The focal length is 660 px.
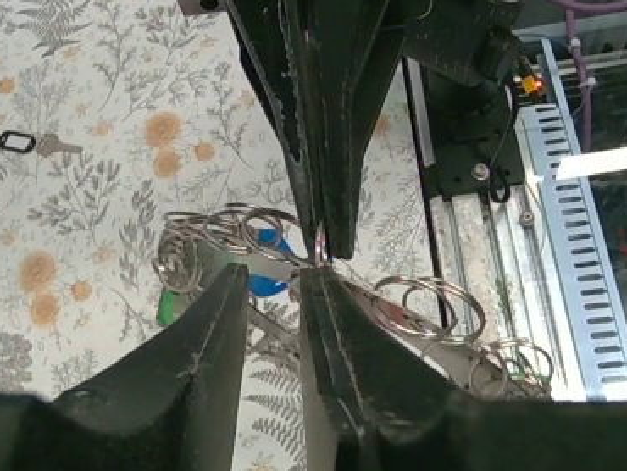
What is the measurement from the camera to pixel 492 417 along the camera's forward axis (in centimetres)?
3.4

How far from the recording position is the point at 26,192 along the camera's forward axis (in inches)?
25.77

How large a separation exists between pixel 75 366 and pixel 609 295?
0.445 m

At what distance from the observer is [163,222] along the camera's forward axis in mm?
612

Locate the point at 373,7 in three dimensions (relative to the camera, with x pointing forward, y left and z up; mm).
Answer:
(172, -16, 60)

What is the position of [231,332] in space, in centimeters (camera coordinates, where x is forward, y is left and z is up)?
(10.8, 1.3, -1.6)

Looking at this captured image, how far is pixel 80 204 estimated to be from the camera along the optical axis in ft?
2.090

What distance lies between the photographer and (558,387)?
1.637ft

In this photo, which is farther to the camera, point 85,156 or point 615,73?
point 85,156

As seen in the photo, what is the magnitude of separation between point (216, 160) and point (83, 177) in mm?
139

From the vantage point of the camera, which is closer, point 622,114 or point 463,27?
point 463,27

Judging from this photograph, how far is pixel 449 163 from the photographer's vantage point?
569 millimetres

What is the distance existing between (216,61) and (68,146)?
0.576ft

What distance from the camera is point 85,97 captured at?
684mm

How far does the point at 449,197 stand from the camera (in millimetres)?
567

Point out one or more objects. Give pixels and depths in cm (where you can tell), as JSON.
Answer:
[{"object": "blue tag", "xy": [270, 236]}, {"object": "black tag", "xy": [19, 143], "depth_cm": 67.9}]

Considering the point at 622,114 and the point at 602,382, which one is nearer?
the point at 602,382

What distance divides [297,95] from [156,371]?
0.278 feet
